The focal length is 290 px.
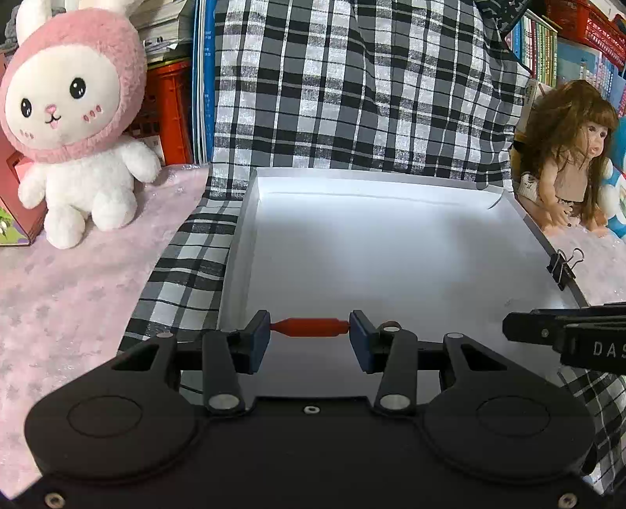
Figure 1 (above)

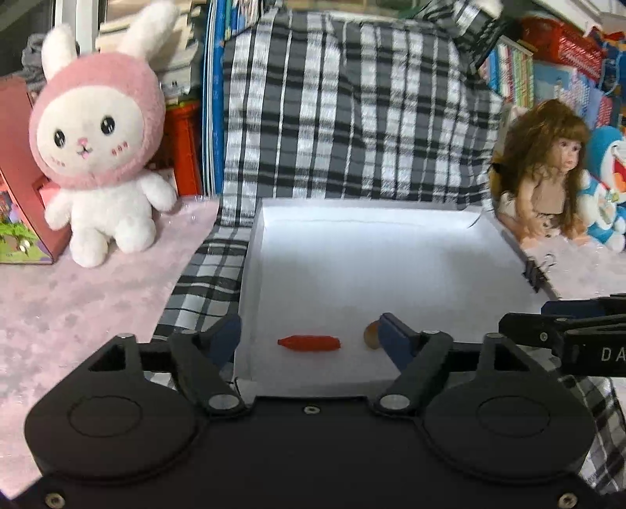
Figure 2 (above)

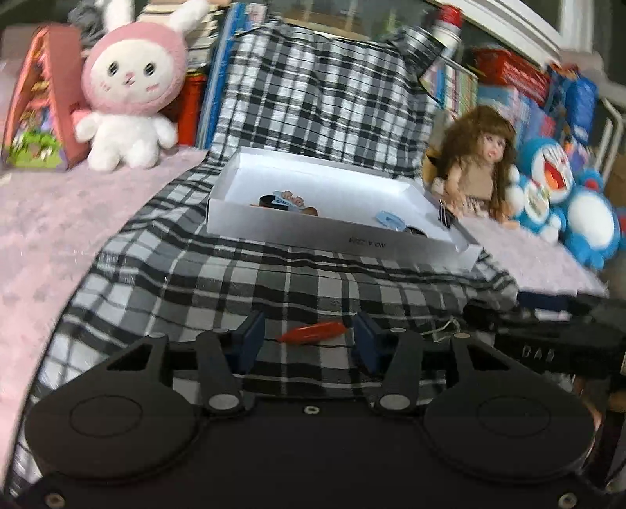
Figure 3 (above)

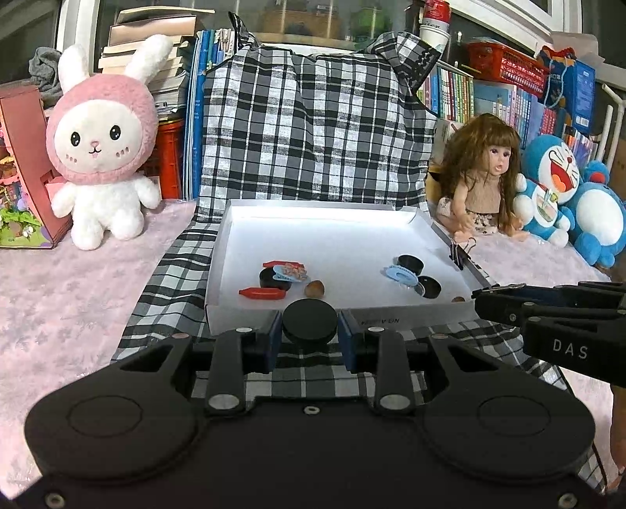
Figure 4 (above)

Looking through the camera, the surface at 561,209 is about 0.509 metres away.
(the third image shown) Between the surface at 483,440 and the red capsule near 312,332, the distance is 0.147 metres.
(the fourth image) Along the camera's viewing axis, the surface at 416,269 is 0.345 metres out.
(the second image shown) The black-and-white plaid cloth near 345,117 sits 0.326 metres from the camera.
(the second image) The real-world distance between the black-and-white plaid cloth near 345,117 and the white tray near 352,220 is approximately 0.126 metres.
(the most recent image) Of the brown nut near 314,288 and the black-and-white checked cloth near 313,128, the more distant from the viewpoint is the black-and-white checked cloth.
